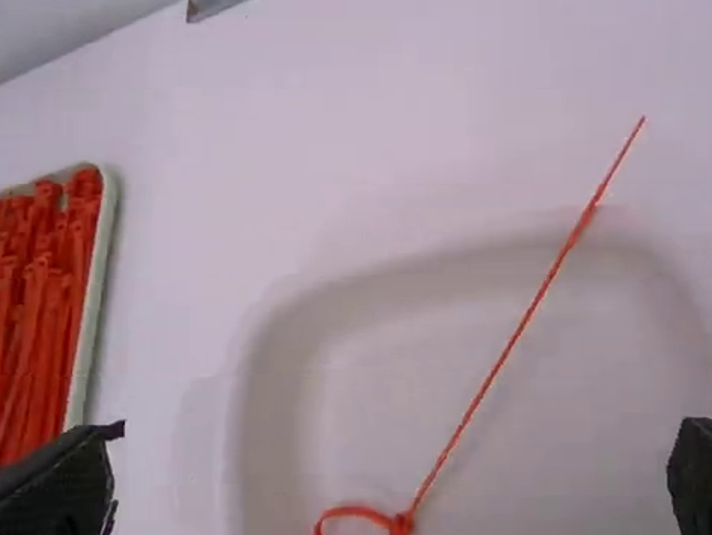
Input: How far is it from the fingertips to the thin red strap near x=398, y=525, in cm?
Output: Around 15.7 centimeters, I'd say.
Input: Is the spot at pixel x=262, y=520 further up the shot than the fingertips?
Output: No.
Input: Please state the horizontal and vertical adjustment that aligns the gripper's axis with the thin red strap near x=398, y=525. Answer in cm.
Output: The gripper should go 0.1 centimeters to the right and 12.9 centimeters down.
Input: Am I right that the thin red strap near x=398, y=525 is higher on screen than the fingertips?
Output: No.
